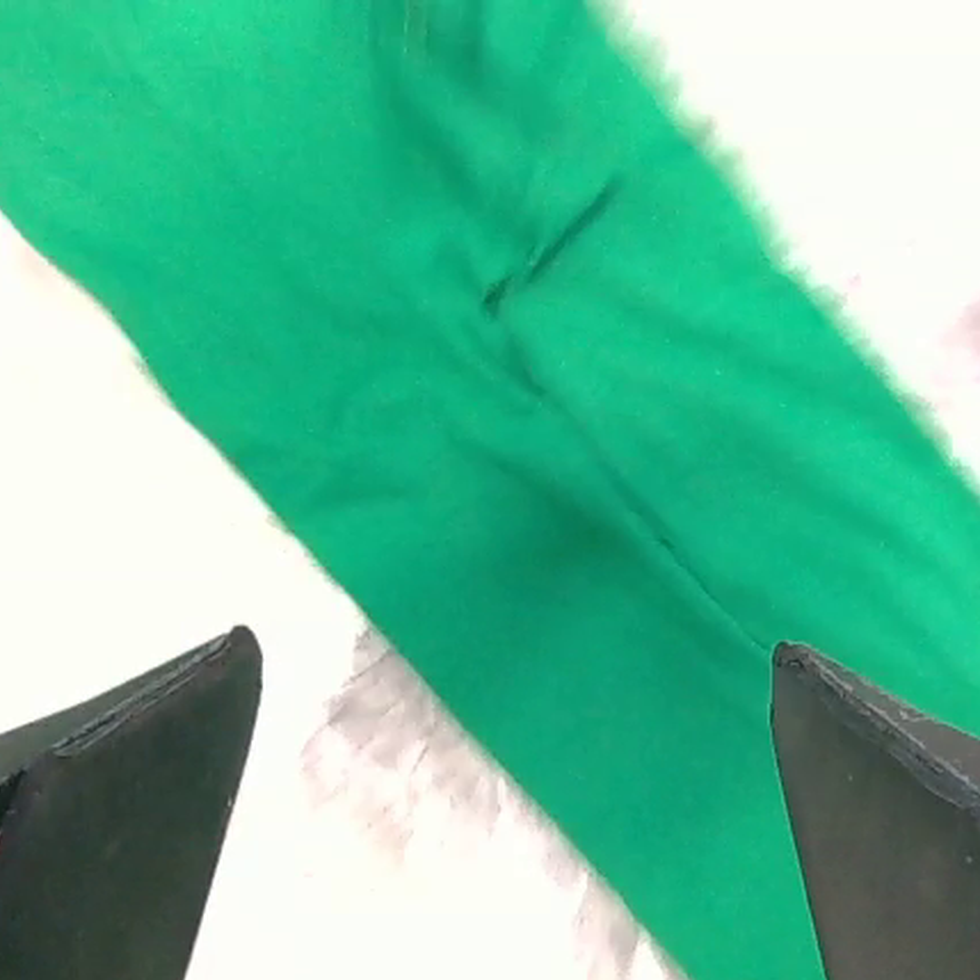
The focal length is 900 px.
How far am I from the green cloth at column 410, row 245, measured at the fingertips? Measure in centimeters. 22.5
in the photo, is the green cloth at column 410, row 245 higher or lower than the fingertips higher
